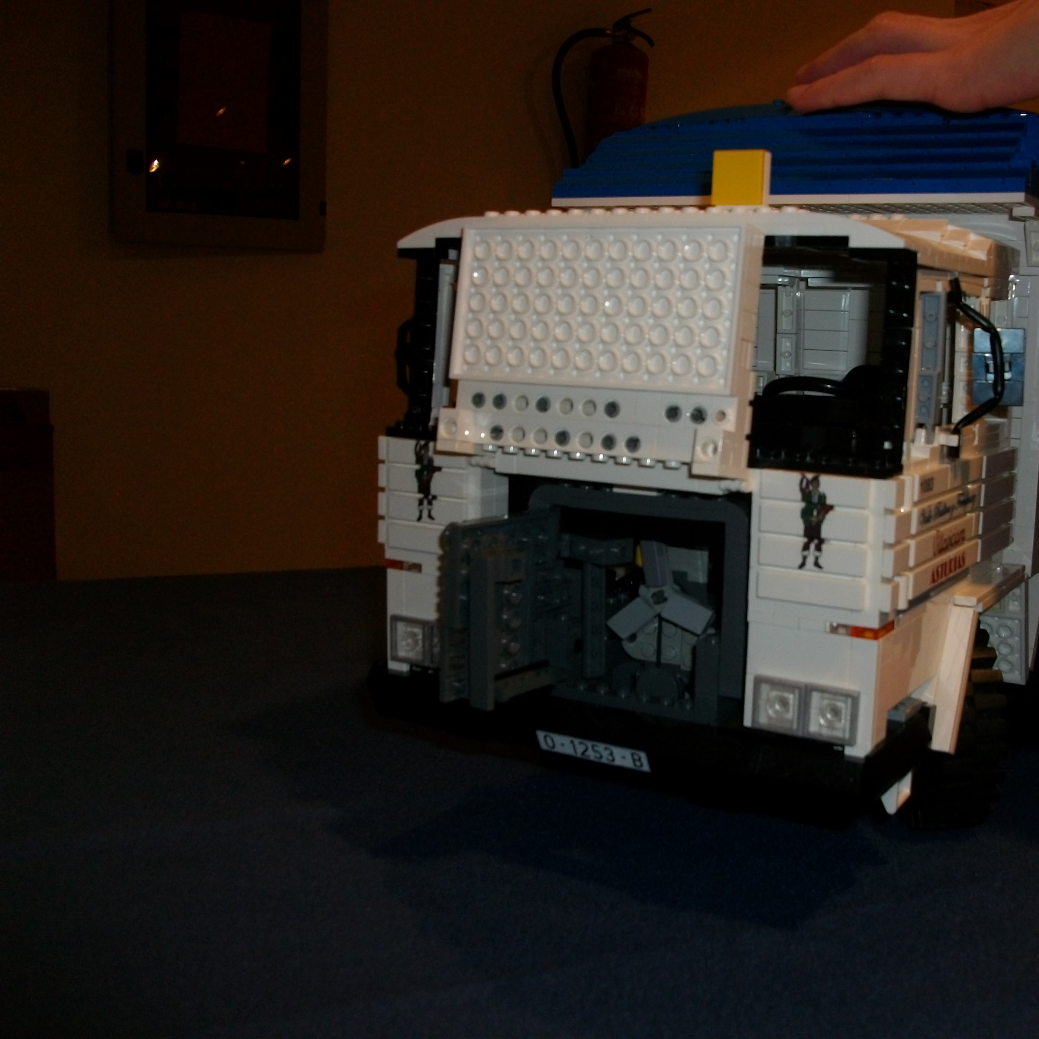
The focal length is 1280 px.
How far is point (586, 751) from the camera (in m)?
0.402
